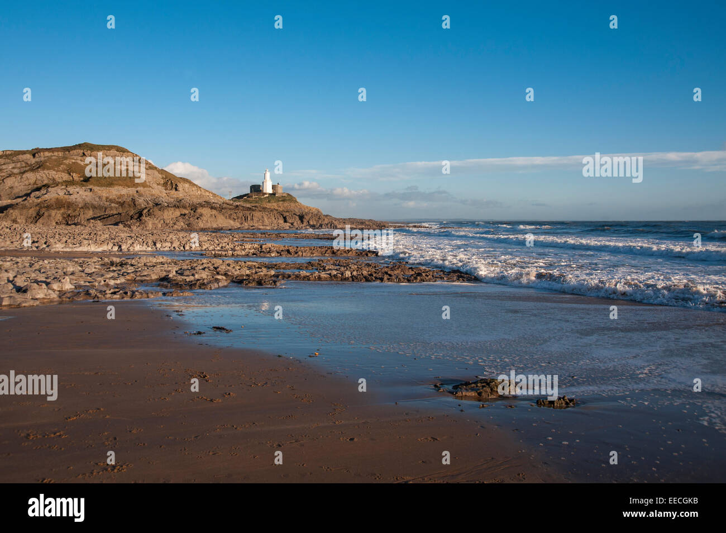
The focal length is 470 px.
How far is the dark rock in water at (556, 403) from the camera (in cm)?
471.1
